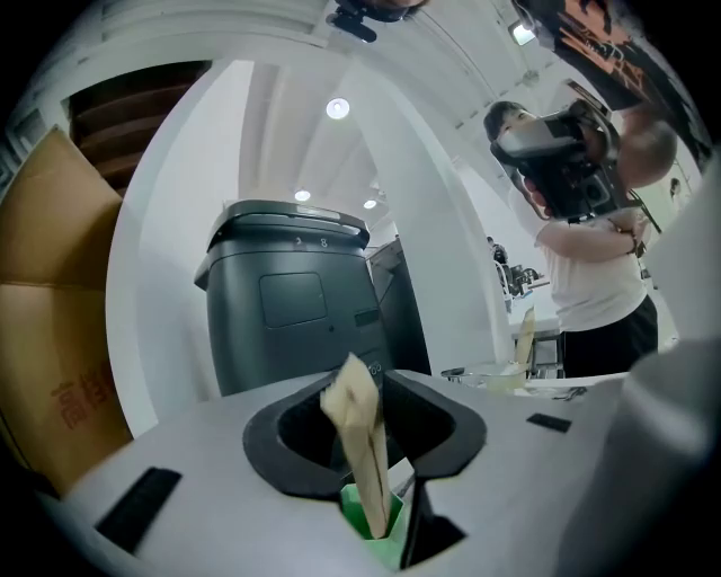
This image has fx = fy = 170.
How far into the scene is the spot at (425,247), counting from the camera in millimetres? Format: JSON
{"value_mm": 532}
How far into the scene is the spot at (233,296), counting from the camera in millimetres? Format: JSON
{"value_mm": 302}
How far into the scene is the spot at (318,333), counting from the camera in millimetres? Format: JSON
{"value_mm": 392}
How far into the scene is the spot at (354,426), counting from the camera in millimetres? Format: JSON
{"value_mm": 76}
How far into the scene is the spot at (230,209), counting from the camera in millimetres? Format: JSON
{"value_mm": 301}
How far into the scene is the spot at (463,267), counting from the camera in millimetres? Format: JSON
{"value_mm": 436}
